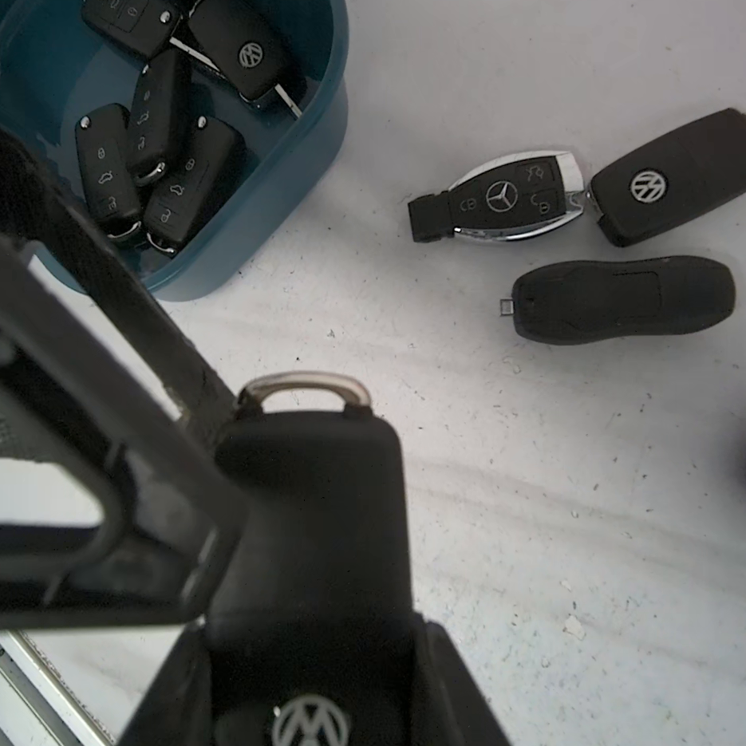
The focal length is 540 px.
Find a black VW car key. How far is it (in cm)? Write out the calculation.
Position in the image: (690, 170)
Opposite edges: (664, 135), (702, 214)
Span in the image = sqrt((702 - 664)^2 + (214 - 135)^2) = 88 px
Actual span: about 3.4 cm
Distance = focal length * actual span / span in the image = 540 * 3.4 / 88 = 20.9 cm
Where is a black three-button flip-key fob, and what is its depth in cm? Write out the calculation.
Position in the image: (116, 203)
Opposite edges: (97, 109), (122, 243)
Span in the image = sqrt((122 - 97)^2 + (243 - 109)^2) = 136 px
Actual span: about 6.9 cm
Distance = focal length * actual span / span in the image = 540 * 6.9 / 136 = 27.4 cm
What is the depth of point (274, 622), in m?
0.083
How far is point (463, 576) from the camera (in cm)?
23.5
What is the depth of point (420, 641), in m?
0.088
